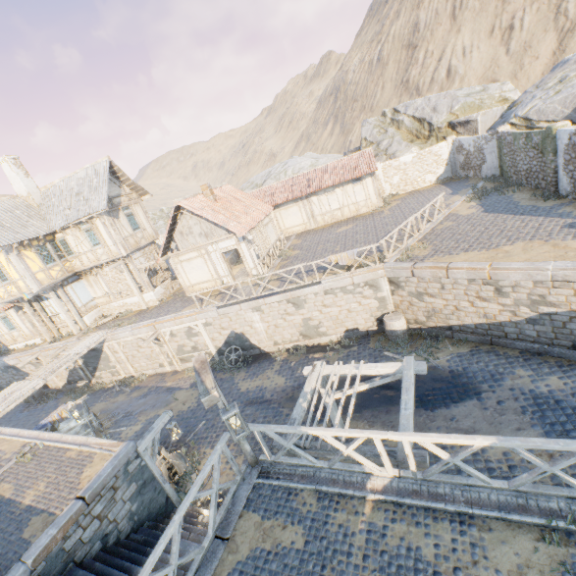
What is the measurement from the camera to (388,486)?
5.70 m

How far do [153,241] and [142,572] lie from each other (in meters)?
22.0

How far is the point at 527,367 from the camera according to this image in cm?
1096

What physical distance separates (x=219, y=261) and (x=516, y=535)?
18.0 m

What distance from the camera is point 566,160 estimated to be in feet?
45.2

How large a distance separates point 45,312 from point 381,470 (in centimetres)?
2591

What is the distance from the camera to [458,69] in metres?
42.6

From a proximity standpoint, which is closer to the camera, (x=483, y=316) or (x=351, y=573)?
(x=351, y=573)

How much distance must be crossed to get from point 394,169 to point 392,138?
18.4 feet

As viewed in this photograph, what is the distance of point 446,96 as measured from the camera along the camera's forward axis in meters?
28.0

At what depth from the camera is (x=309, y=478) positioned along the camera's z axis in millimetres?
6387

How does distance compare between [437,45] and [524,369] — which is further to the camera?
[437,45]

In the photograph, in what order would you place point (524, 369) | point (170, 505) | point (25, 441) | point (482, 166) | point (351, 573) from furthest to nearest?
point (482, 166)
point (25, 441)
point (524, 369)
point (170, 505)
point (351, 573)

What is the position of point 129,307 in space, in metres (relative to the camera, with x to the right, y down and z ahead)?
(-11.64, 1.42, 23.01)

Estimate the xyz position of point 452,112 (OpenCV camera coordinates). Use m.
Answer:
(14.14, -15.08, 26.72)

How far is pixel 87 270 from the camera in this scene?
22.0 m

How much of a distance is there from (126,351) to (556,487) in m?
21.0

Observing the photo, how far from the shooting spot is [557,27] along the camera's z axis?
1381 inches

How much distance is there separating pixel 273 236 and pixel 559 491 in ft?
67.2

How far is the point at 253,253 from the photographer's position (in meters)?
19.1

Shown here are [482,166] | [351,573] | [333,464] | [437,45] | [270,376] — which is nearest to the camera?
[351,573]

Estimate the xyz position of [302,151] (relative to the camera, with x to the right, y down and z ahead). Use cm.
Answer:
(367, -3384, 7726)

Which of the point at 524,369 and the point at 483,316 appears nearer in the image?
the point at 524,369
